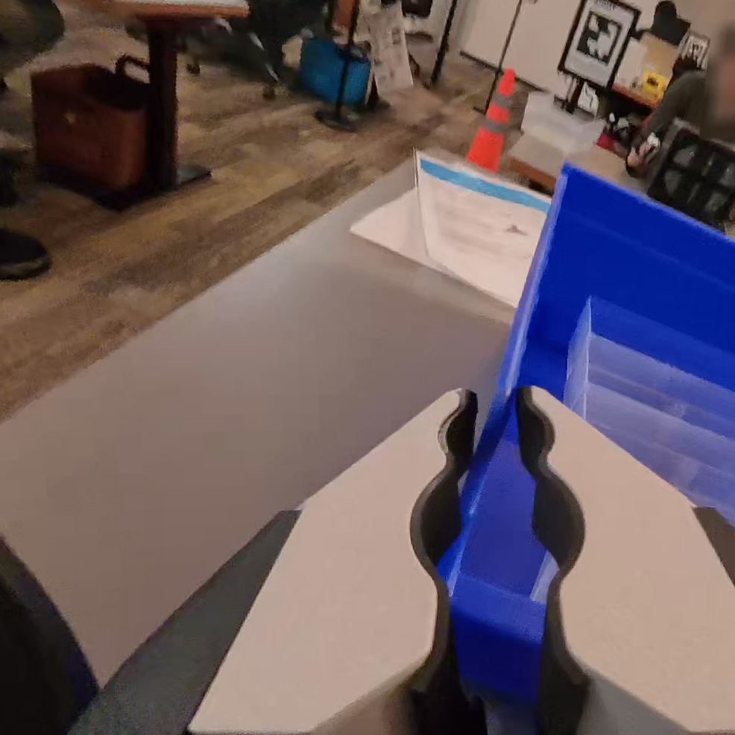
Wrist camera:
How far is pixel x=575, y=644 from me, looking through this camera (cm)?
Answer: Roughly 6.5 centimeters from the viewpoint.
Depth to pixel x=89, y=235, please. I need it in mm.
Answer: Around 2172 millimeters.
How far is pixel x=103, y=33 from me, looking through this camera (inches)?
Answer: It's about 157.5 inches away.
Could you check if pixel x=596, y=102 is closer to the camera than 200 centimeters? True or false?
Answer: False
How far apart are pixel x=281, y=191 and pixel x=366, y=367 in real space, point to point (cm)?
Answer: About 269.2 centimeters.
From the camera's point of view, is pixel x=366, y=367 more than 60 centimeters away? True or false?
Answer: False
